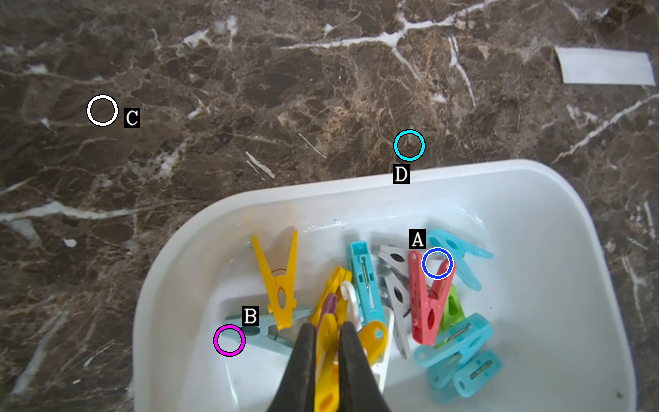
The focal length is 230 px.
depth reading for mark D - 19.7 cm
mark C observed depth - 15.0 cm
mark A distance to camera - 18.3 cm
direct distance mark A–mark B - 15.7 cm
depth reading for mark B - 14.4 cm
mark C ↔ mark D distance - 22.3 cm
